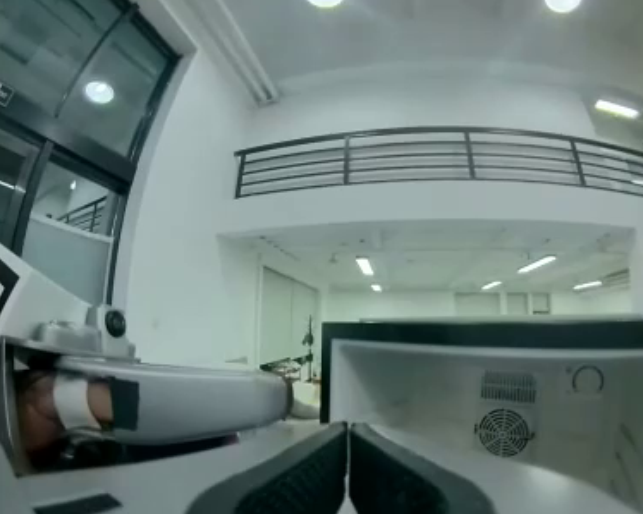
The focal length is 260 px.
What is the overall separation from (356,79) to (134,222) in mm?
3666

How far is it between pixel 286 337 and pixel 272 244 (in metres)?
2.18

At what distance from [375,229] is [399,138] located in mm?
1282

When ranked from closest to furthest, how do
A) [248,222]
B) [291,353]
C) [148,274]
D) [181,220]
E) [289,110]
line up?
[148,274]
[181,220]
[248,222]
[289,110]
[291,353]

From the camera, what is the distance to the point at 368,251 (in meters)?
4.48

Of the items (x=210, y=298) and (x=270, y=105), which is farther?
(x=270, y=105)

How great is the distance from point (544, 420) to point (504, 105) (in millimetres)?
4321

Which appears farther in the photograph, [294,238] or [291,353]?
[291,353]

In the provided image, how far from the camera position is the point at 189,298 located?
2881mm

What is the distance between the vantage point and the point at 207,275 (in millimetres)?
3201

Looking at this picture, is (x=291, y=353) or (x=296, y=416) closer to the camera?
(x=296, y=416)

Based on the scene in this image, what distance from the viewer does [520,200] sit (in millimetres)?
2415

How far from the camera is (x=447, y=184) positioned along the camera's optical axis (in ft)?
8.83

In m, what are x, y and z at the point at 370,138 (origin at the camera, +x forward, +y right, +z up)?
(3.320, 0.621, 1.592)

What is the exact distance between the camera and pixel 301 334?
6301 millimetres

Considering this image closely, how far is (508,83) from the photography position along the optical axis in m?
3.09

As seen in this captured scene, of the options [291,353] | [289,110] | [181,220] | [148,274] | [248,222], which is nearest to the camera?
[148,274]

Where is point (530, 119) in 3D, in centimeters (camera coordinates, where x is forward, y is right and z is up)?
(283.5, 284.9, 207.1)

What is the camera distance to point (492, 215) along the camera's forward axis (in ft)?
8.05

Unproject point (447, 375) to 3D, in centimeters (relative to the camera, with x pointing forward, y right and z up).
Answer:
(39.5, 22.4, -20.9)

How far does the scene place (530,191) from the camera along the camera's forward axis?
240.8 cm

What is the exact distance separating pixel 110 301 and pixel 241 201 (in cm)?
193.6

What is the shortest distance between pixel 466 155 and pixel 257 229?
9.079 ft
